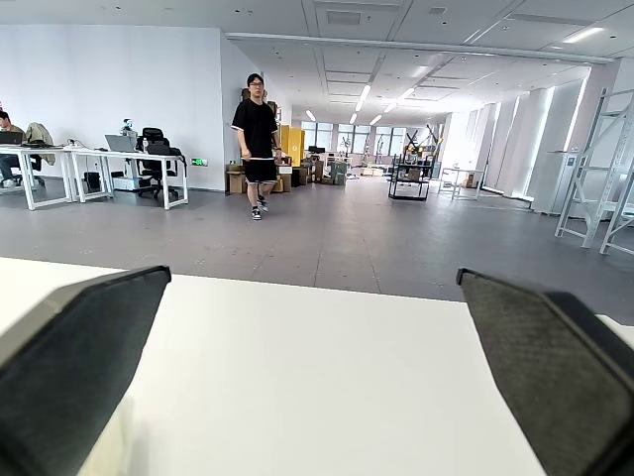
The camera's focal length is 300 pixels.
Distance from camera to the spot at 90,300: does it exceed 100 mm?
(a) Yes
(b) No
b

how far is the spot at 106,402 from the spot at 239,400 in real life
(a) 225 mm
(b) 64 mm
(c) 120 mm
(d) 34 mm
a

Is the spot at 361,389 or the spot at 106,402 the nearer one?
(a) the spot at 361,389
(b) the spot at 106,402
b

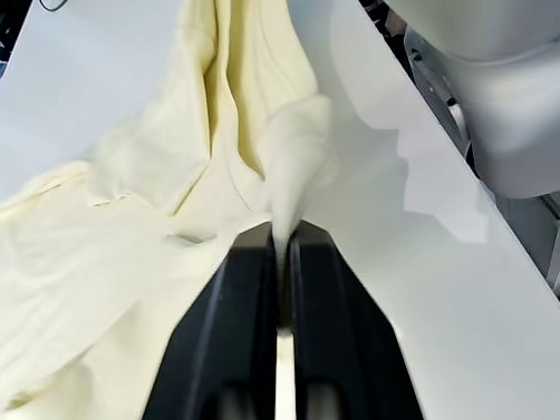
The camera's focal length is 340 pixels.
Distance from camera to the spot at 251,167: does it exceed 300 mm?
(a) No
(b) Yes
a

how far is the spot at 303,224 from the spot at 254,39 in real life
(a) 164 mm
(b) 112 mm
a

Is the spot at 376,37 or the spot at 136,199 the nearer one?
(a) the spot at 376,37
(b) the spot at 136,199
a

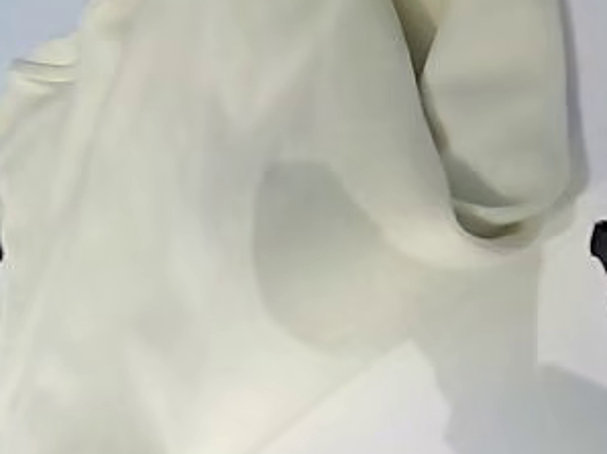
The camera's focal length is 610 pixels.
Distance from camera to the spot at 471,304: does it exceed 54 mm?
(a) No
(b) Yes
b

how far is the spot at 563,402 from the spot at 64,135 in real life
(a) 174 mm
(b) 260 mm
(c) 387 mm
b

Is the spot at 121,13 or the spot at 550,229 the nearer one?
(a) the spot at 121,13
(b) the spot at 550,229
b

